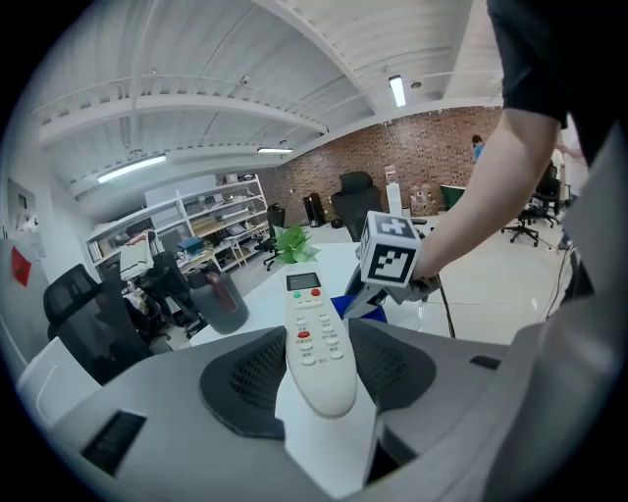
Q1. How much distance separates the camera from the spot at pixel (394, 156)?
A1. 320.0 centimeters

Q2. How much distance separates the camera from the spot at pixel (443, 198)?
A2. 300.9 centimeters

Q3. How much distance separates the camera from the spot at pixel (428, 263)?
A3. 16.2 centimeters

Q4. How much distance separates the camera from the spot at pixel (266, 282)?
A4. 63.3 centimeters

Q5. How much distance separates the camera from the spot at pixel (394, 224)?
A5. 16.2 centimeters

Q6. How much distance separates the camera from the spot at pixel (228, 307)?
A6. 33.5 centimeters

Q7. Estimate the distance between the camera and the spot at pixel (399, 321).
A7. 29.5 centimeters

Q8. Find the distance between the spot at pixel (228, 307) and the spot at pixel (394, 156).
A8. 442.9 centimeters

